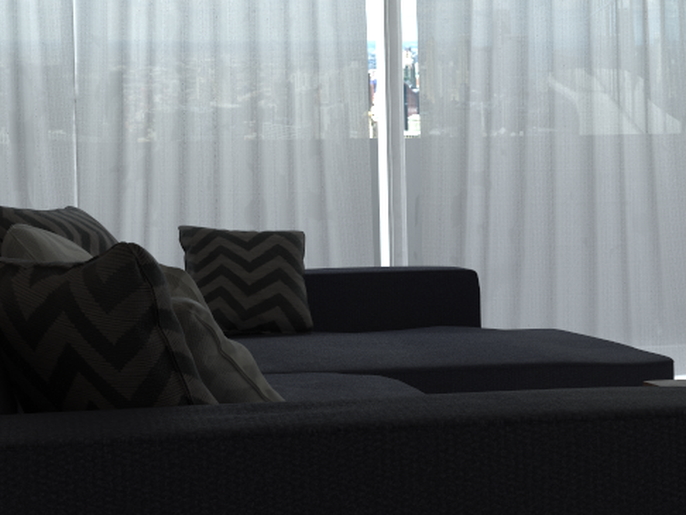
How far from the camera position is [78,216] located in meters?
3.70

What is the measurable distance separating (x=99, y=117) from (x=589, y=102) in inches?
73.5

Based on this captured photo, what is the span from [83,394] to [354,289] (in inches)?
103

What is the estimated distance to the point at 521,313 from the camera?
486cm

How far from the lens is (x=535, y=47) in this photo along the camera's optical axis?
16.0 feet

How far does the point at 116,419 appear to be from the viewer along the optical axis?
1.30 m

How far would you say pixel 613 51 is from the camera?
4914 millimetres

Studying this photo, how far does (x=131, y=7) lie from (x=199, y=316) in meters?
3.15

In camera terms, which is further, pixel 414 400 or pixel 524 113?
pixel 524 113

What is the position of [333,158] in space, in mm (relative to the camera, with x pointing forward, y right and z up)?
(4751, -36, 377)

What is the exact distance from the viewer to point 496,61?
4.85 m

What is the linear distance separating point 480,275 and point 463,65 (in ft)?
2.62

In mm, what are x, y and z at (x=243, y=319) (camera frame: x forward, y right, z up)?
(3792, -303, -188)

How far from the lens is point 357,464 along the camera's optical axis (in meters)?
1.31

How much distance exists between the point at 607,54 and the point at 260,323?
1.97 m

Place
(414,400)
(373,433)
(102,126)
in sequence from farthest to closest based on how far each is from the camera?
1. (102,126)
2. (414,400)
3. (373,433)

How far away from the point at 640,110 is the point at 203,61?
67.1 inches

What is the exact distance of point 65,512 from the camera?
1.24 m

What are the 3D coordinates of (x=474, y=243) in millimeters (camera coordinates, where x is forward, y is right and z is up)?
(4833, 500, 56)

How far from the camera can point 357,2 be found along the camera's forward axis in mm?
4717

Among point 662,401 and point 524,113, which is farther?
point 524,113

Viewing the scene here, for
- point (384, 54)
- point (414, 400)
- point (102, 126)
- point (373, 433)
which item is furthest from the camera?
point (384, 54)
